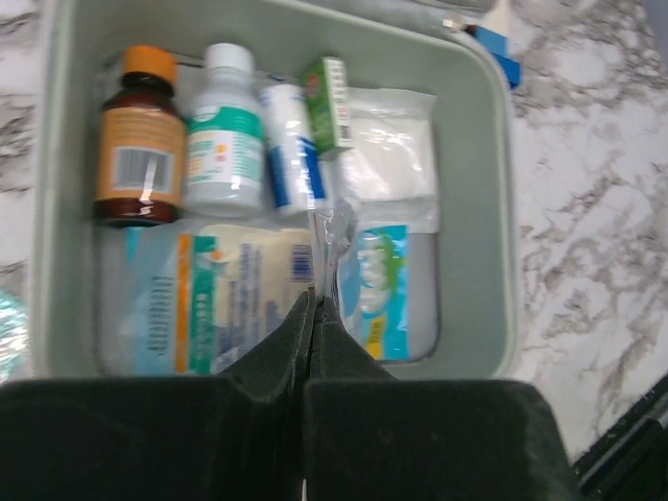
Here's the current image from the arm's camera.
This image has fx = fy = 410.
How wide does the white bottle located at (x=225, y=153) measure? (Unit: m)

Approximately 0.040 m.

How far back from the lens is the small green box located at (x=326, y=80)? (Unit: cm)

Approximately 25.7 cm.

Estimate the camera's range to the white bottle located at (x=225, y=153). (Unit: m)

Approximately 0.225 m.

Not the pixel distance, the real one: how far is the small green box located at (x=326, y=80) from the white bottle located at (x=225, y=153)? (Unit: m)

Approximately 0.083 m.

